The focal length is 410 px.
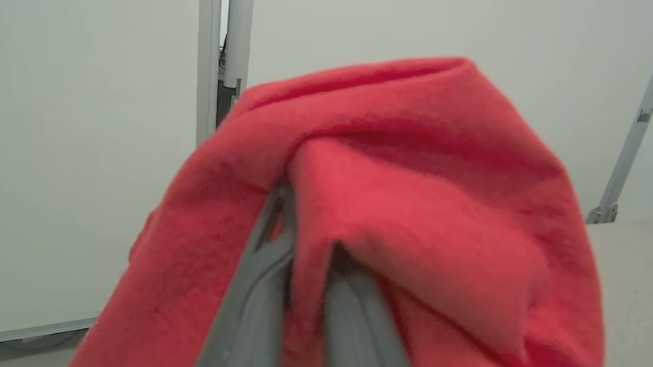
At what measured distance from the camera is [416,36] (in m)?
0.72

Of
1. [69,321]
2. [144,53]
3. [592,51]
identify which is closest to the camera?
[144,53]

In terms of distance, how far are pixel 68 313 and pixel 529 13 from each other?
1.01 m

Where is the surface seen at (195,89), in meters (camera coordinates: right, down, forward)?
(-0.201, -0.143, 0.604)

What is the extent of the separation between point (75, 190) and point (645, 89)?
131.1 cm

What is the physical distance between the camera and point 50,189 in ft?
1.88

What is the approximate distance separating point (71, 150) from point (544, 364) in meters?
0.64

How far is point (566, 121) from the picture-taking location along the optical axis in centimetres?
97.6

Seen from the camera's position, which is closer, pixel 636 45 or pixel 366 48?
pixel 366 48

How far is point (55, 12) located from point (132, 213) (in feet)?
1.02

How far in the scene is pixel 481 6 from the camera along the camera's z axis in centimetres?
74.2

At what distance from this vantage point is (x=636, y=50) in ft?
3.19

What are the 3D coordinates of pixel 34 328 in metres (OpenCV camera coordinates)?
(-0.489, 0.244, 0.651)

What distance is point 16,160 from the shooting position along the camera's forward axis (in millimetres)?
538

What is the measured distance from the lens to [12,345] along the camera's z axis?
0.70 metres

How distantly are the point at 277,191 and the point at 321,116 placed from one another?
20 mm

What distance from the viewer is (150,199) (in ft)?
2.11

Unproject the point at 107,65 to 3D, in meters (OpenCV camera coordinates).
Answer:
(-0.305, -0.164, 0.539)

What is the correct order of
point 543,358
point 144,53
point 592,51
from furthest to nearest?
point 592,51
point 144,53
point 543,358

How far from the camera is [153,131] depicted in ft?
1.98

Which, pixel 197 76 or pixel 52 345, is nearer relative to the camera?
pixel 197 76
